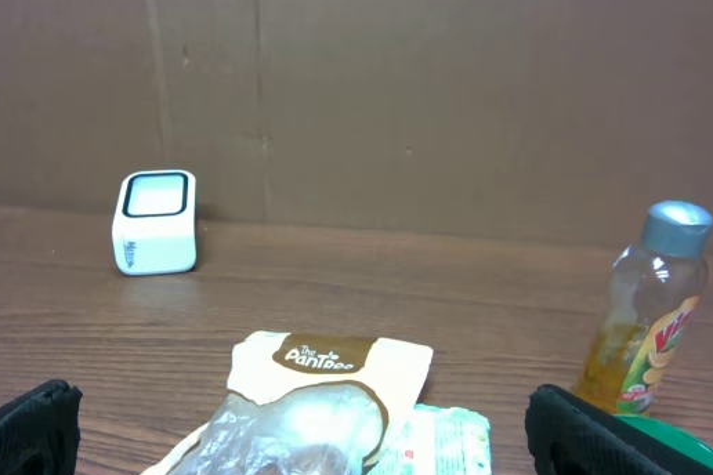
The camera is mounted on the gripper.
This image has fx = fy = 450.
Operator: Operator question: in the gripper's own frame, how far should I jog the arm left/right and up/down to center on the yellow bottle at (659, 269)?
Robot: The gripper should go 8.1 inches right and 2.1 inches down.
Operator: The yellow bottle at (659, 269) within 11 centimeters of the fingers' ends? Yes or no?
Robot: no
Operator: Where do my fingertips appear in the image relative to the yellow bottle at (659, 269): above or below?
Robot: In the image, the fingertips are below the yellow bottle at (659, 269).
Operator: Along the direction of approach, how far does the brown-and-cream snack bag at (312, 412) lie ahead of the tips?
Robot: 5.3 inches or so.
